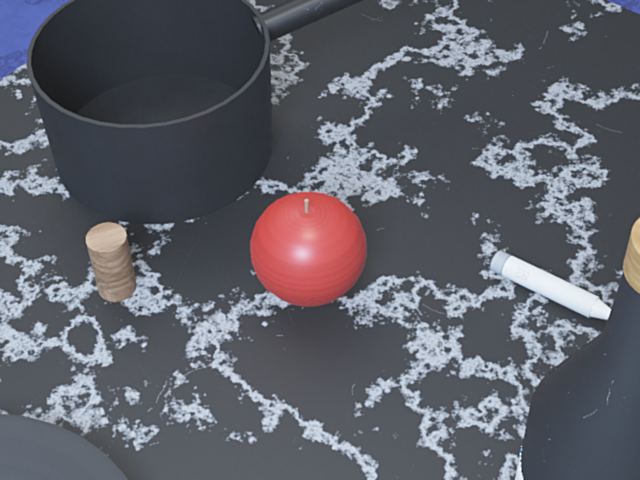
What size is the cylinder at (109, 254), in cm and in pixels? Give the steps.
Actual size ≈ 5.5 cm
Opposite edges: (102, 223), (121, 300)
Apparent size = √((121 - 102)² + (300 - 223)²) = 79 px
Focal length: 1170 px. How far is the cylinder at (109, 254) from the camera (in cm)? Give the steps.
Depth = focal length · actual size / apparent size = 1170 · 5.5 / 79 = 81.5 cm
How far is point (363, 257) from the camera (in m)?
0.76
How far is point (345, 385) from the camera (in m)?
0.74
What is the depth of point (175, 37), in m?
0.92
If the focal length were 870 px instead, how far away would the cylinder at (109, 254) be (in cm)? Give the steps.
Depth = focal length · actual size / apparent size = 870 · 5.5 / 79 = 60.6 cm
